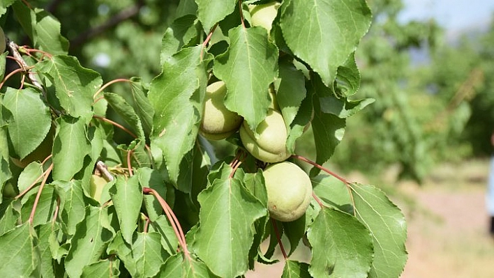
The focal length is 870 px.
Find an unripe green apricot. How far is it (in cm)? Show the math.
Position in the image: (287, 191)
Edges: (282, 161), (292, 220)
Apparent size = sqrt((292 - 282)^2 + (220 - 161)^2) = 60 px
True size: about 3.8 cm
Depth = focal length * true size / apparent size = 870 * 3.8 / 60 = 55.1 cm
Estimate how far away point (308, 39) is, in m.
0.534
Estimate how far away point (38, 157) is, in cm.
64.8
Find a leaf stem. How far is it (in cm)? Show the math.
Position in the image: (171, 220)
Edges: (151, 188), (191, 260)
Apparent size = sqrt((191 - 151)^2 + (260 - 188)^2) = 82 px
True size: about 5.5 cm
Depth = focal length * true size / apparent size = 870 * 5.5 / 82 = 58.4 cm
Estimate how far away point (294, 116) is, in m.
0.555
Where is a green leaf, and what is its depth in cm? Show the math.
Position in the image: (177, 106)
Edges: (170, 178), (185, 49)
Apparent size = sqrt((185 - 170)^2 + (178 - 49)^2) = 130 px
True size: about 8.4 cm
Depth = focal length * true size / apparent size = 870 * 8.4 / 130 = 56.2 cm
